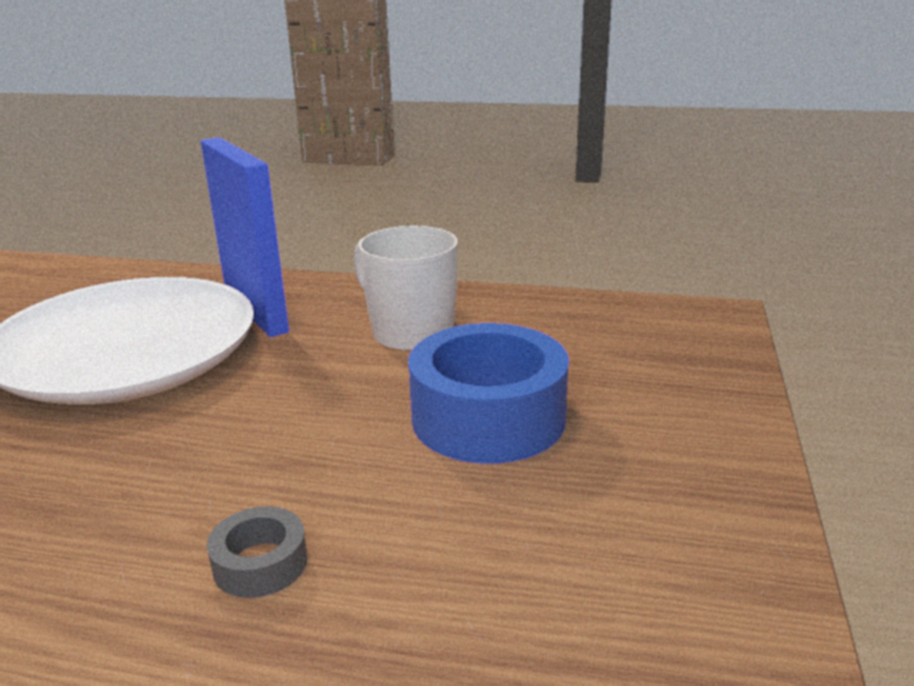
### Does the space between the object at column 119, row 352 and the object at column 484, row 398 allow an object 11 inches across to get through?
nope

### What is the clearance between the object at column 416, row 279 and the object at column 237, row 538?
9 inches

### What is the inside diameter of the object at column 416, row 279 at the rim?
3 inches

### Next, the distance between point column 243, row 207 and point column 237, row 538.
12 inches

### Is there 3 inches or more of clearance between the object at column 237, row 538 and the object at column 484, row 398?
yep

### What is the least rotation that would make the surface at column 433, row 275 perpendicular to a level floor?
1°

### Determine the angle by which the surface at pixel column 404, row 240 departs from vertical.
1°

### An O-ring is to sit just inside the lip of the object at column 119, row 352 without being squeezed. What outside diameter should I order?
8 inches

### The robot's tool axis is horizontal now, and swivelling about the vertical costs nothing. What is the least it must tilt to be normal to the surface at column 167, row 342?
90°

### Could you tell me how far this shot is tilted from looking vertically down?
63°

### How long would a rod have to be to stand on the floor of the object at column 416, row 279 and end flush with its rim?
3 inches

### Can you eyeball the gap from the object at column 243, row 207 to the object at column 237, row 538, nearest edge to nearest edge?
10 inches

